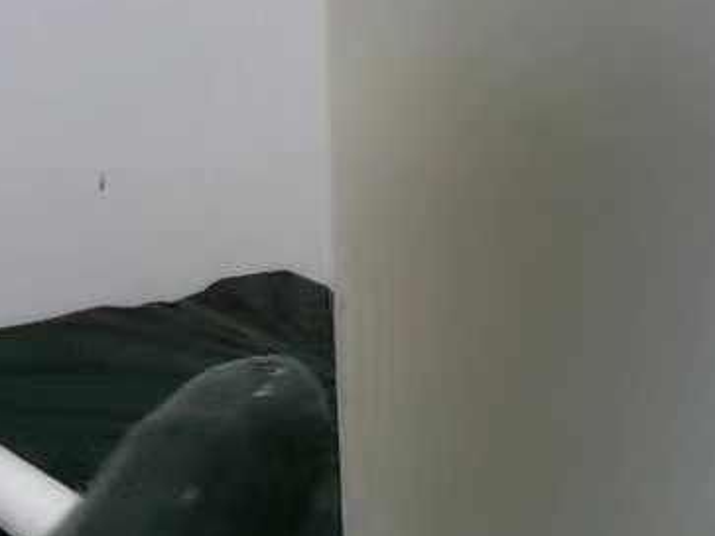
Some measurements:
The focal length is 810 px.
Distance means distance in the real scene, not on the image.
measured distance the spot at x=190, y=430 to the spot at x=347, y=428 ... 1.5 centimetres.
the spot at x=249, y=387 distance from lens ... 8.4 centimetres.
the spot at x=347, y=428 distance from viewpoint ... 7.1 centimetres.
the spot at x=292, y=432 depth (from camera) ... 8.1 centimetres.
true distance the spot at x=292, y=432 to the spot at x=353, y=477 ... 1.2 centimetres.
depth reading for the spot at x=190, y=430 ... 7.5 centimetres.
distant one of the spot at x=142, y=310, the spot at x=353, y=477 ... The spot at x=142, y=310.
